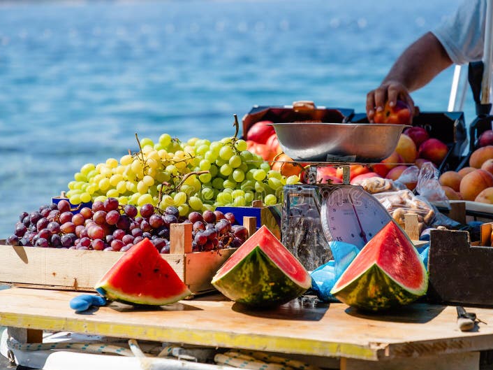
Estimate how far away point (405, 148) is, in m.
4.020
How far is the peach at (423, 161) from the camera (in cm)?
391.2
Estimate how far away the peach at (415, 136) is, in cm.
419.5
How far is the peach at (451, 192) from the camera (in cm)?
358.0
